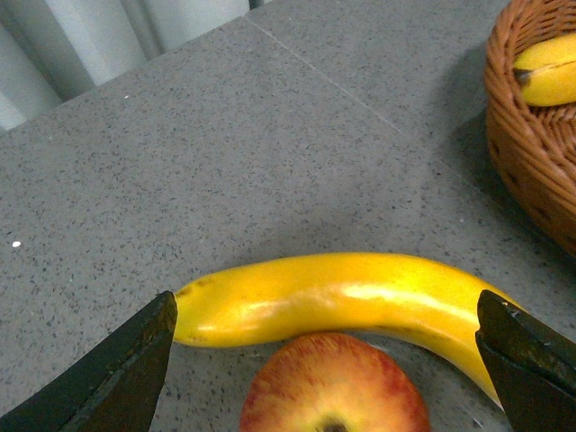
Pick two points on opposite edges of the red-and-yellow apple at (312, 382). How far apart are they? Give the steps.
Actual size ≈ 5.2 cm
Edges: (252, 382), (410, 382)
Size in pixels = 410 - 252 = 158 px
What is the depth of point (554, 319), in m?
0.17
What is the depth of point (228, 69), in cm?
27.2
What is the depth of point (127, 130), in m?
0.24
